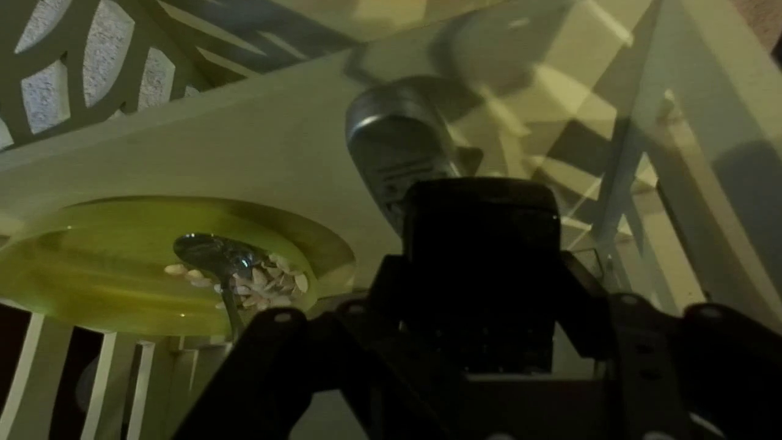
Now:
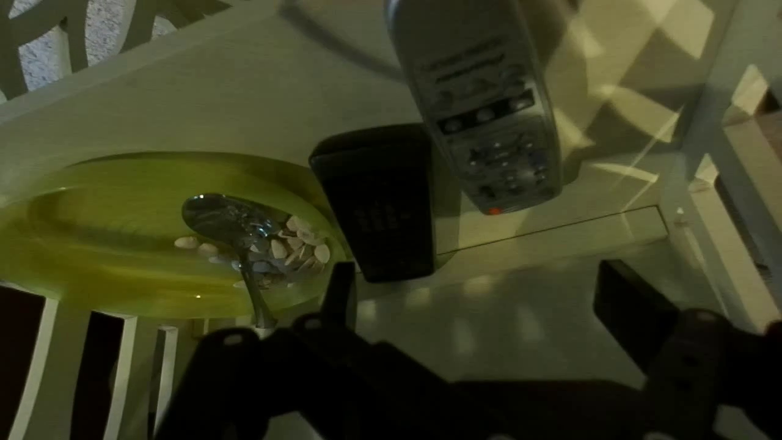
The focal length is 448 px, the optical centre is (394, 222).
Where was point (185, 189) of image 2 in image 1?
[178, 227]
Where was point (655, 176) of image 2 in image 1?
[589, 225]
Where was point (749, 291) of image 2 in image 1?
hidden
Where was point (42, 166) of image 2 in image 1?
[52, 204]
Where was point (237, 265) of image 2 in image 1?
[219, 289]
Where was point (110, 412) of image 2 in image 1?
[91, 422]
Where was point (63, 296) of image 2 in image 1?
[55, 313]
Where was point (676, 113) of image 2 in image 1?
[598, 178]
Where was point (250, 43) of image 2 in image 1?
[243, 120]
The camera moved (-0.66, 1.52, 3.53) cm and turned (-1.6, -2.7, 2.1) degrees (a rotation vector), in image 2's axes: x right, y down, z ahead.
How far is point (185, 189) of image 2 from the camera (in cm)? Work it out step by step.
Match in image 1: (178, 227)
Lens distortion: small
Without the rotation = (178, 227) rotated by (1.6, 2.7, -2.1) degrees = (204, 222)
Shift in y = 222 − 189 = 33 px
Pixels from centre = 222 − 222 = 0 px
Depth = (focal length × move down − pixels from centre × move ahead) ÷ shift = (448 × 1.52 − 0 × 3.53) ÷ 33 = (680.96 − 0) ÷ 33 = 680.96 ÷ 33 = 20.6 cm
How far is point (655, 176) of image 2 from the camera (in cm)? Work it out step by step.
Match in image 1: (589, 225)
Lens distortion: small
Without the rotation = (589, 225) rotated by (1.6, 2.7, -2.1) degrees = (614, 205)
Shift in x = 614 − 655 = -41 px
Pixels from centre = 614 − 394 = 220 px
Depth = (focal length × move right − pixels from centre × move ahead) ÷ shift = (448 × (-0.66) − 220 × 3.53) ÷ (-41) = (-295.68 − 776.6) ÷ (-41) = -1072.28 ÷ (-41) = 26.2 cm
